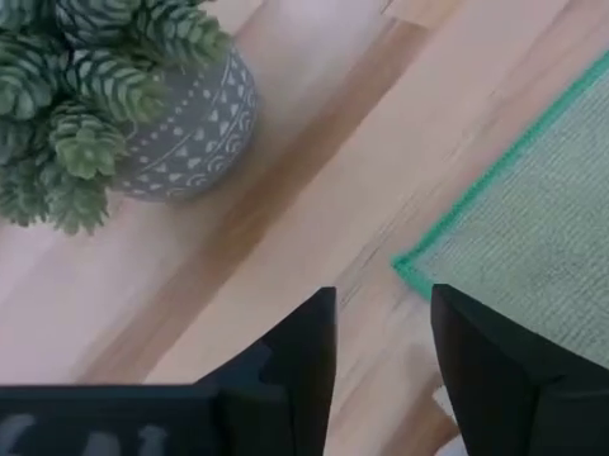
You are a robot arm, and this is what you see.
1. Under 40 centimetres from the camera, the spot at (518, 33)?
yep
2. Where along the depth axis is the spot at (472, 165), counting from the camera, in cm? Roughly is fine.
16 centimetres
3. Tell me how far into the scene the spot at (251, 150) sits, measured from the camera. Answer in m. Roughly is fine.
0.22 metres
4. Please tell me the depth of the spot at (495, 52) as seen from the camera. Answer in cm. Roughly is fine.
17 centimetres
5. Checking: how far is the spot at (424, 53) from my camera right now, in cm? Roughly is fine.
19 centimetres
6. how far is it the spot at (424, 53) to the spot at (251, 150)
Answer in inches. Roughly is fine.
4 inches
